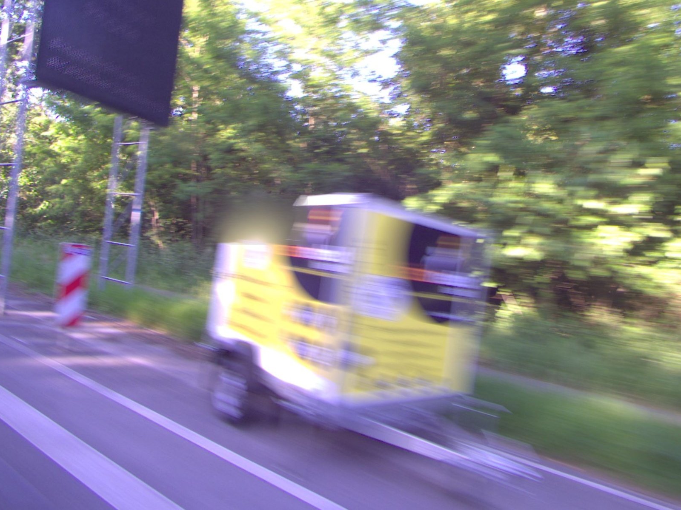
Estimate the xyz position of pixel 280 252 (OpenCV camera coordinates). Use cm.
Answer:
(-51, -2, 368)

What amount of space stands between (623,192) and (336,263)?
753 centimetres

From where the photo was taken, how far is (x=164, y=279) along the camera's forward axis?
46.3ft

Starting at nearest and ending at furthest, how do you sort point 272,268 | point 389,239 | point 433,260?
point 389,239 → point 433,260 → point 272,268

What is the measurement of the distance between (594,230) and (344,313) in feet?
24.2

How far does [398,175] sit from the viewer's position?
13137 mm

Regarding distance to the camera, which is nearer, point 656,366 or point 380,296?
point 380,296

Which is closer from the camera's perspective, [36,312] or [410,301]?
[410,301]

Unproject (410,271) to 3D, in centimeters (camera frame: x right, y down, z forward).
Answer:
(52, 12, 309)

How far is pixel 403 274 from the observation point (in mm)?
3210

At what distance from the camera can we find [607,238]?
7848mm

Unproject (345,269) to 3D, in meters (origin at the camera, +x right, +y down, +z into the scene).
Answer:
(0.04, 0.10, 2.82)

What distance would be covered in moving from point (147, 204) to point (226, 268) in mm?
18443

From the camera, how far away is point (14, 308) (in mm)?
7675

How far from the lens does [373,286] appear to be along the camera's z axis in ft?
10.1

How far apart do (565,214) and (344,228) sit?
6600 millimetres

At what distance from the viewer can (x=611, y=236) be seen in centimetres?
747

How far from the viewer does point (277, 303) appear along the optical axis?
362 cm

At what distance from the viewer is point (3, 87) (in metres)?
7.36

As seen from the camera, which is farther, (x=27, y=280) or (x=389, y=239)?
(x=27, y=280)

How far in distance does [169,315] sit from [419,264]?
5268 mm

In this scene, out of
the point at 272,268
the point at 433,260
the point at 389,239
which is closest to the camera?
the point at 389,239

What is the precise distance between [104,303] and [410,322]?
702 cm
